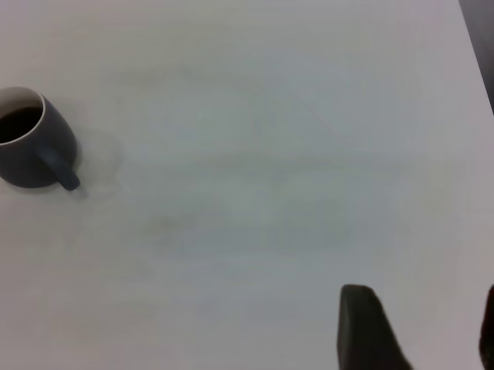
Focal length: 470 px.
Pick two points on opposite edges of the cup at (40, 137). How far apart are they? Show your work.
Physical size ≈ 10.5 cm
Opposite edges: (40, 94), (40, 187)
Apparent size = 187 - 94 = 93 px
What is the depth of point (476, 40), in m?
1.00
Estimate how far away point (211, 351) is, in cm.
45.1
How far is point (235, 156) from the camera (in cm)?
55.9
